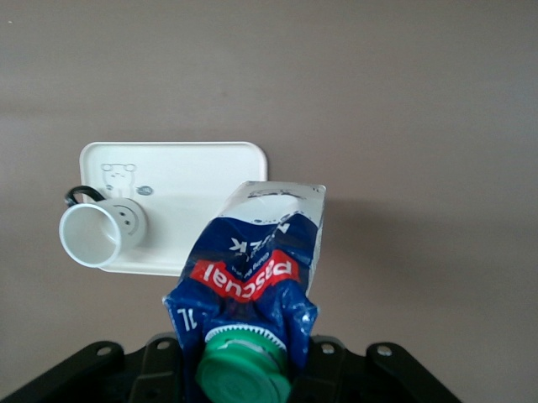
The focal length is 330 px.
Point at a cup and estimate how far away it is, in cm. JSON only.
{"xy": [102, 230], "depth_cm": 52.0}
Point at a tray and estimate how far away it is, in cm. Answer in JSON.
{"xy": [181, 182], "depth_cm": 52.7}
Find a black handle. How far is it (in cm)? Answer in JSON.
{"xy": [82, 189], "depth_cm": 51.8}
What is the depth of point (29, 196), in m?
0.572
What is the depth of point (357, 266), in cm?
51.1
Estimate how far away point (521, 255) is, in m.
0.474
